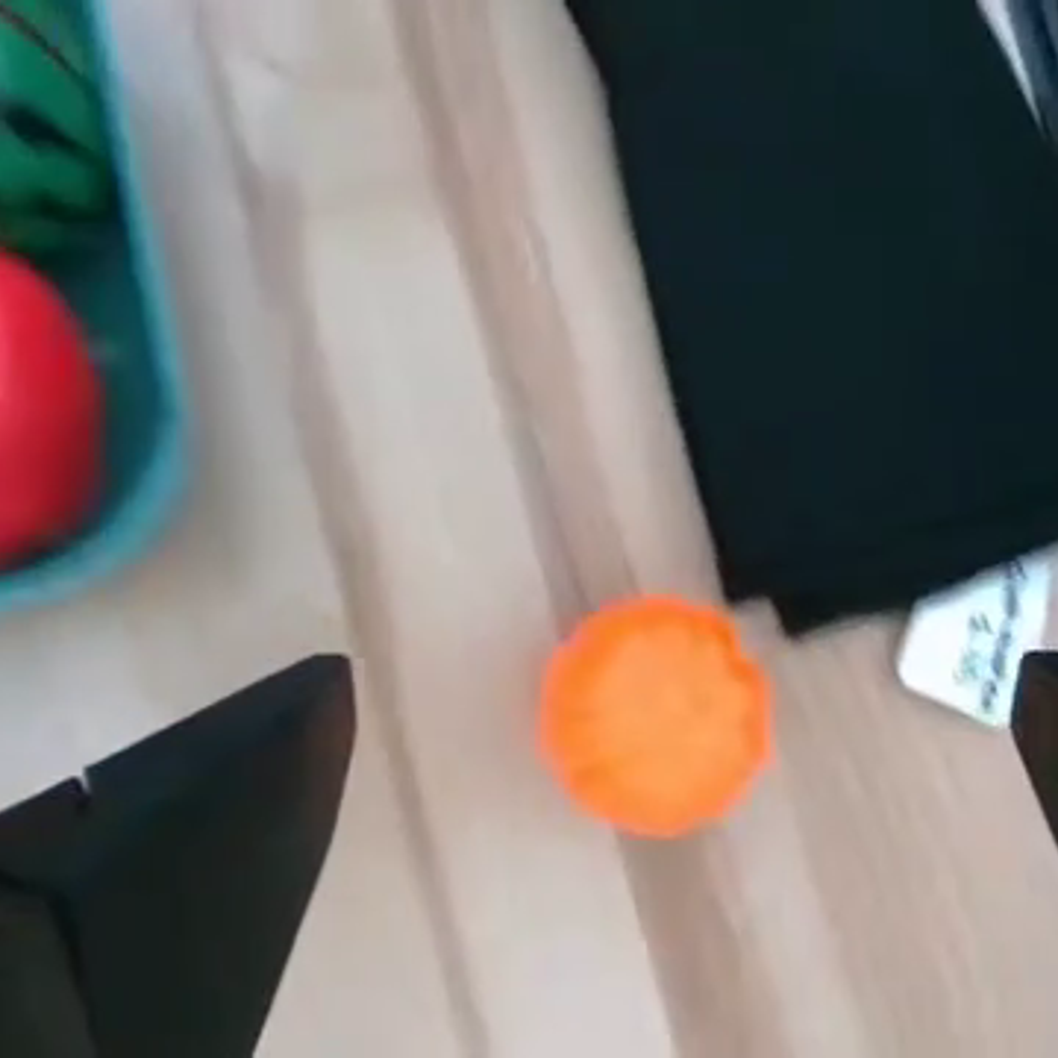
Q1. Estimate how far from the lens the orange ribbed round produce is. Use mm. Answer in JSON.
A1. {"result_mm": 201}

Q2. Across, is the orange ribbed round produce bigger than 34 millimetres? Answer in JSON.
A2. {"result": true}

